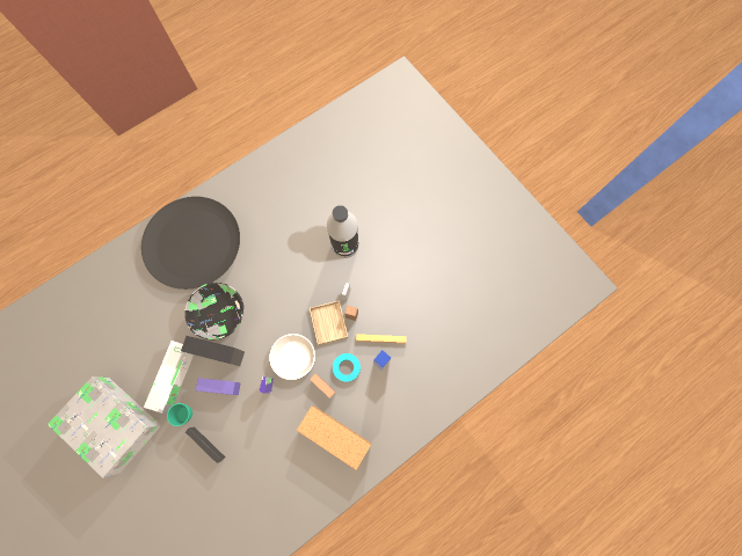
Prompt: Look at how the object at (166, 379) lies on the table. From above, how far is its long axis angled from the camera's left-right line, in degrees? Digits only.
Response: 73

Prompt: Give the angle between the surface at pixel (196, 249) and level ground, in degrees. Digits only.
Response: 0

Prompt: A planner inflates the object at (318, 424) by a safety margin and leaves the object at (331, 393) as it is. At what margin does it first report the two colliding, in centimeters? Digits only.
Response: 3.1

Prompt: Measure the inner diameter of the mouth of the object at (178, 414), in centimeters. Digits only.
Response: 4.1

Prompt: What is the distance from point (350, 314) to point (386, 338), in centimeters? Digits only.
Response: 9.8

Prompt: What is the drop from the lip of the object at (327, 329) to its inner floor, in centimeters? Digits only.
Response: 1.6

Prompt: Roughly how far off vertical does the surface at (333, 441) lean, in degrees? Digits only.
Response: 90

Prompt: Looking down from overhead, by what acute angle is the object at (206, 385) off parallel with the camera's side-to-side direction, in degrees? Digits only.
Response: 6

